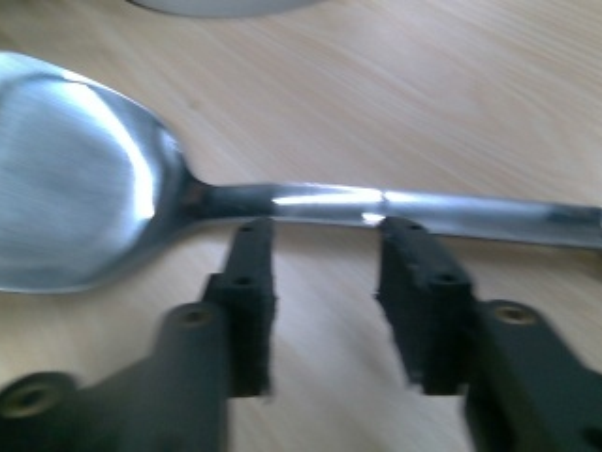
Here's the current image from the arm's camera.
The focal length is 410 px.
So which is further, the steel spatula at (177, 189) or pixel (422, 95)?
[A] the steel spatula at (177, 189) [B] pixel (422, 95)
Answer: [B] pixel (422, 95)
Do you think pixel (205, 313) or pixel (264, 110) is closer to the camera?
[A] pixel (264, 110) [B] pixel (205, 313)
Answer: [B] pixel (205, 313)
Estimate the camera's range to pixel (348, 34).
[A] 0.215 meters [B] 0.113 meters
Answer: [A] 0.215 meters
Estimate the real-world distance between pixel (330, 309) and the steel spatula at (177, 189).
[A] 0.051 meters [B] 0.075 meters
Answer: [B] 0.075 meters
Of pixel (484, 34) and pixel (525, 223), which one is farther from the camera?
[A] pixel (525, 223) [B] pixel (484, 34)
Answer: [B] pixel (484, 34)
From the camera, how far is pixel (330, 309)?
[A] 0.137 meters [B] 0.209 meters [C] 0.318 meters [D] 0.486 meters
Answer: [A] 0.137 meters
